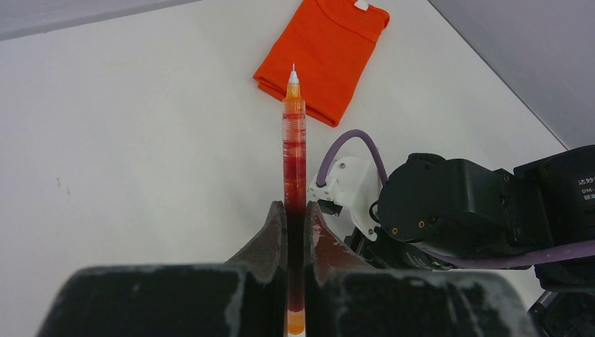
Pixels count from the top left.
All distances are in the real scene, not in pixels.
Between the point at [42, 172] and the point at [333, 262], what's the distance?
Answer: 427 millimeters.
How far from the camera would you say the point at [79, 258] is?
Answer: 331 millimeters.
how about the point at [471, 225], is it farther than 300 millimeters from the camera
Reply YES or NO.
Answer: NO.
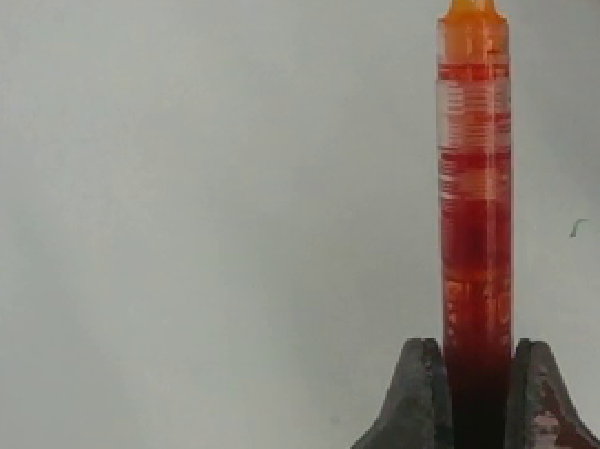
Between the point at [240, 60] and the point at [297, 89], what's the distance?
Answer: 26 millimeters.
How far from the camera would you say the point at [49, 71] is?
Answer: 397 millimeters.
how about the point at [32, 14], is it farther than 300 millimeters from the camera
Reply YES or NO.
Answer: YES.
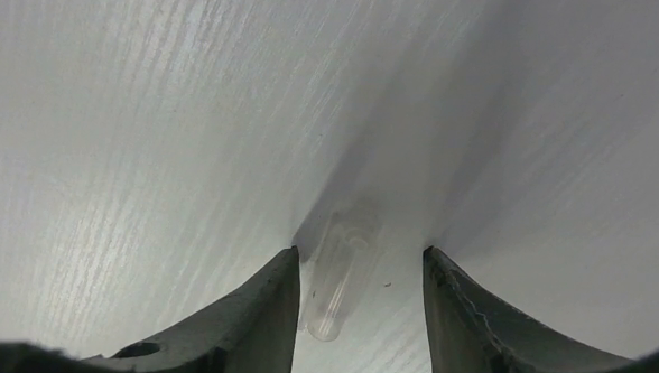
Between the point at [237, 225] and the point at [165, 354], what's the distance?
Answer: 79 millimeters.
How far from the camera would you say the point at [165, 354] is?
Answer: 71 millimeters.
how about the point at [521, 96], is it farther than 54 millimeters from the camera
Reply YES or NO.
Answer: YES.
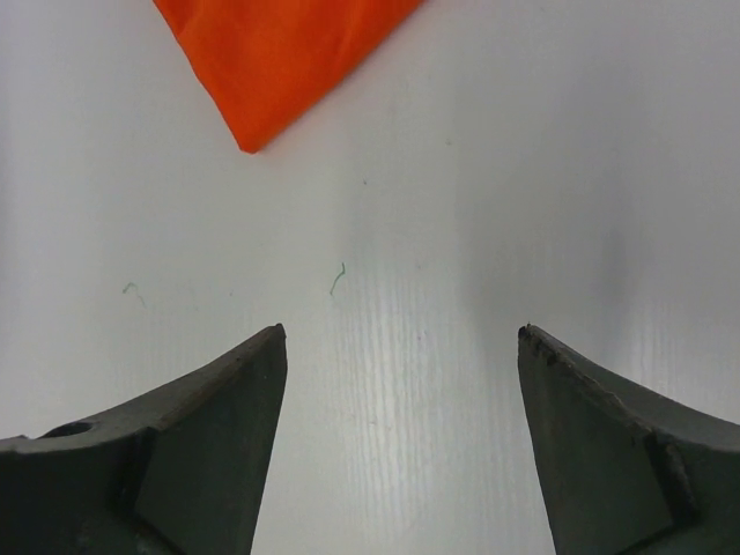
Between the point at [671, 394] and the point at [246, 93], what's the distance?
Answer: 236 millimeters.
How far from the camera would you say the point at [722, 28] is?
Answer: 184 millimeters.
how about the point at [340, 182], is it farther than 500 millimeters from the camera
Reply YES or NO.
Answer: NO.
